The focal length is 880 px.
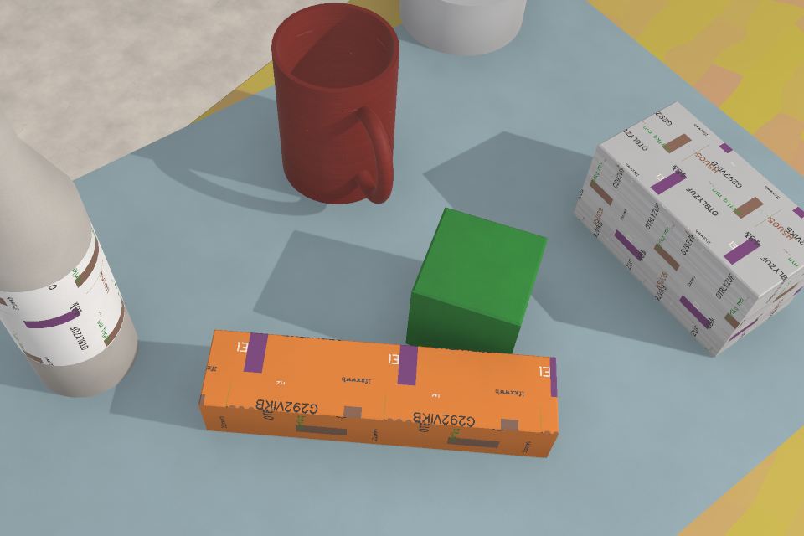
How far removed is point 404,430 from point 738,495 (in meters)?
0.192

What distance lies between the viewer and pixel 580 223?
23.37 inches

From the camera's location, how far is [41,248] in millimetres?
394

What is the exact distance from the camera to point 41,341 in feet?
1.476

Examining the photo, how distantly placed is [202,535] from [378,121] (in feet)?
0.820

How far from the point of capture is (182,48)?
154.3cm

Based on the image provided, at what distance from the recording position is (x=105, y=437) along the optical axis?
0.494 m

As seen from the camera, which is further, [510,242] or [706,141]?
[706,141]

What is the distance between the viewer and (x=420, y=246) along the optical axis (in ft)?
1.892

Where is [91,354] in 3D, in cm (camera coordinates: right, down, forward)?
(-16.7, 4.7, 47.4)

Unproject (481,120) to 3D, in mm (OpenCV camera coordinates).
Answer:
(58, -108, 641)

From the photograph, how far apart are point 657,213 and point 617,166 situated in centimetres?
3.8

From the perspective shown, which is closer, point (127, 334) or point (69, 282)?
point (69, 282)

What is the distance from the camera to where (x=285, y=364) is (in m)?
0.485

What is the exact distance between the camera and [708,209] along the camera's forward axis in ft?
1.685

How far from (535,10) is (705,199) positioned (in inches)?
10.41

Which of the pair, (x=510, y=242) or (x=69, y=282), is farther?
(x=510, y=242)
